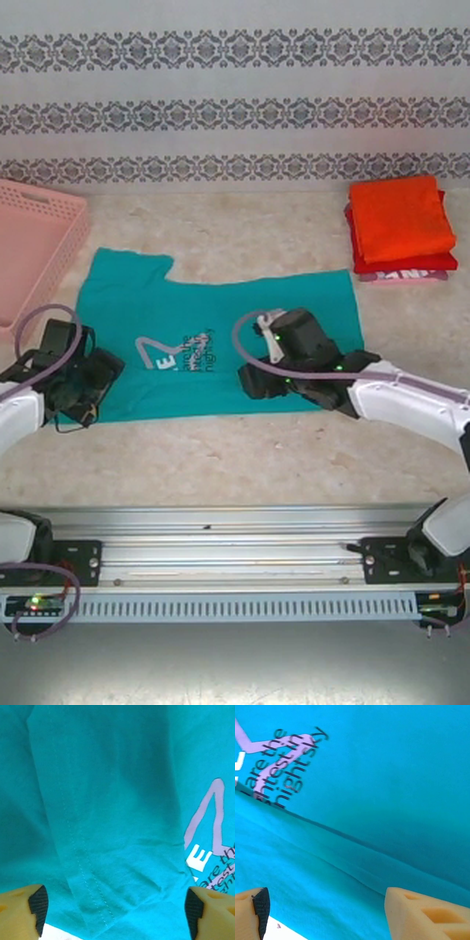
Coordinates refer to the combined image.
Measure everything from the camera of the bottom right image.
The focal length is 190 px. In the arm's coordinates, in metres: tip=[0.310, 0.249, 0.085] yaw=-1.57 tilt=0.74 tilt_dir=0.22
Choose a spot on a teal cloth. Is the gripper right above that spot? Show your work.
Teal cloth: at (331, 867)
Where the gripper would land: (343, 888)
Gap right in the picture ~ -0.009 m
Gap up in the picture ~ 0.018 m
Picture right, in the arm's axes = (cos(yaw), sin(yaw)) = (cos(-1.57), sin(-1.57)) = (0.001, -1.000)
Picture up, in the arm's axes = (-sin(yaw), cos(yaw)) = (1.000, 0.001)
Move = gap right * picture right + gap up * picture up = -0.009 * (0.001, -1.000) + 0.018 * (1.000, 0.001) = (0.018, 0.009) m
Target = tip + move = (0.310, 0.249) + (0.018, 0.009) = (0.328, 0.258) m
Distance to move = sqrt(0.018**2 + 0.009**2) = 0.02012 m
Lined up (within 0.02 m)? 0.02012 >= 0.02, so no
